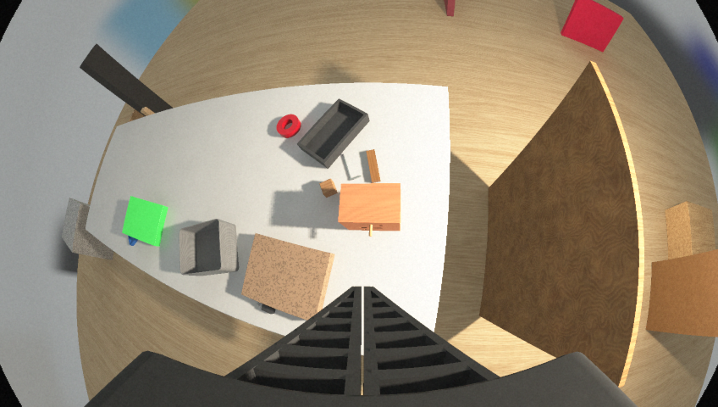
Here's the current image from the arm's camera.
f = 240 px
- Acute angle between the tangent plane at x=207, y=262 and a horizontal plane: 0°
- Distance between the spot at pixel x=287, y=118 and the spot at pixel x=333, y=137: 14.9 cm
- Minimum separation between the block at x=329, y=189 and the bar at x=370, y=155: 8.0 cm
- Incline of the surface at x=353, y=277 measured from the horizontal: 0°
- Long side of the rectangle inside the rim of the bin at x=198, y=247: 15.3 cm
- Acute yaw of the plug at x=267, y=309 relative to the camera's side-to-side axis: 16°
